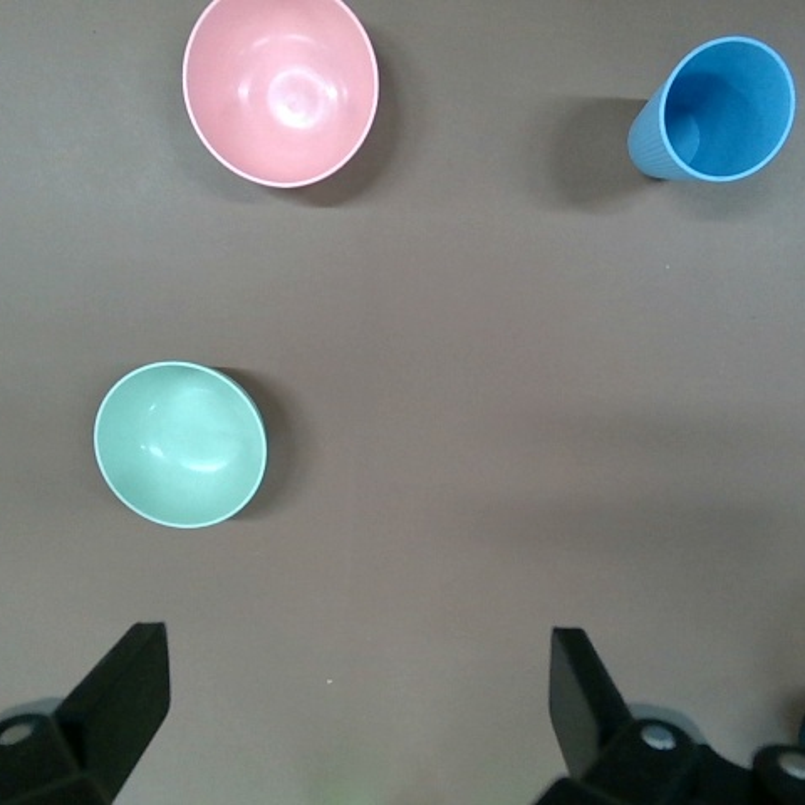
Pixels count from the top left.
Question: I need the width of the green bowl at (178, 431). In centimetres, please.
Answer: Approximately 13.3 centimetres.

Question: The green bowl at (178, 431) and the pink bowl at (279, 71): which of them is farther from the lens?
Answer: I'd go with the green bowl.

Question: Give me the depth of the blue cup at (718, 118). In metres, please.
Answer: Close to 0.465 metres.

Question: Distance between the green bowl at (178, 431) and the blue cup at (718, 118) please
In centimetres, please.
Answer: Estimated: 48.8 centimetres.

